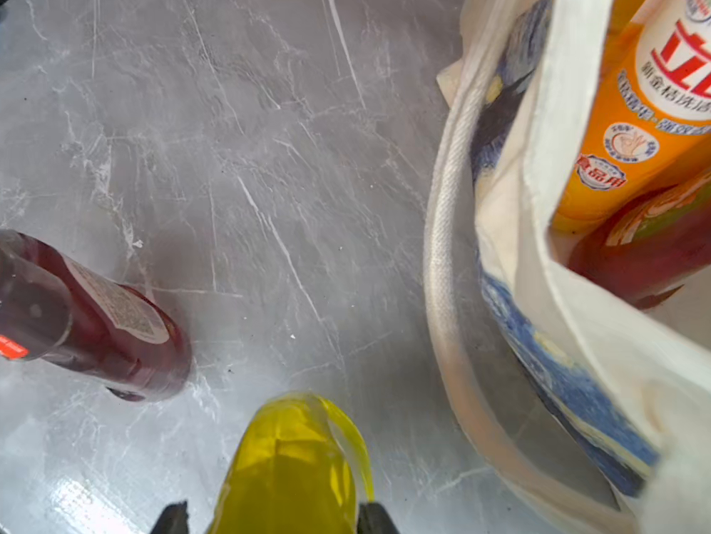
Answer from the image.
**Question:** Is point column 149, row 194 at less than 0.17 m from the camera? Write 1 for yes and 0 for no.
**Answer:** 0

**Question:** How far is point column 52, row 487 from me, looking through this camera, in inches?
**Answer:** about 11.6 in

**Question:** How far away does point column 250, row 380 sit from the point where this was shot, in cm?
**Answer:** about 32.6 cm

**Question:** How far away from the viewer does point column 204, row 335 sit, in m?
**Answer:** about 0.333 m

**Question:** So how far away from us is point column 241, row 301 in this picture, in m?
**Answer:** about 0.342 m

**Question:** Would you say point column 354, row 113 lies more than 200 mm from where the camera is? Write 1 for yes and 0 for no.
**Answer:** 1

